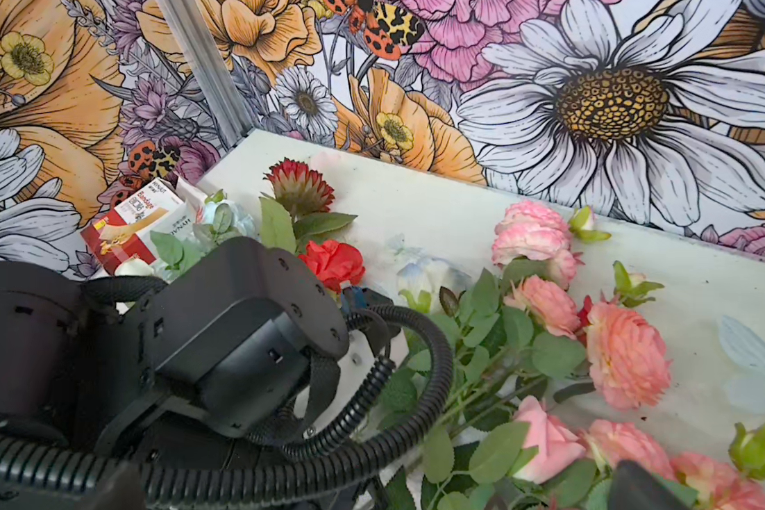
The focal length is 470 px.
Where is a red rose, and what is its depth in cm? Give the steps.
Pixel: (337, 261)
Edges: (314, 242), (357, 282)
Size in the image = √((357 − 314)² + (282 − 242)²) = 59 px
True size ≈ 6.4 cm
Depth = focal length × true size / size in the image = 470 × 6.4 / 59 = 51.0 cm
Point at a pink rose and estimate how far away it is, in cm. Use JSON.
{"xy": [628, 365], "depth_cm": 34.7}
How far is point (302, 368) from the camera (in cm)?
19.1
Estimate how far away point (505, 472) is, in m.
0.35
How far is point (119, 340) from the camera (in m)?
0.20
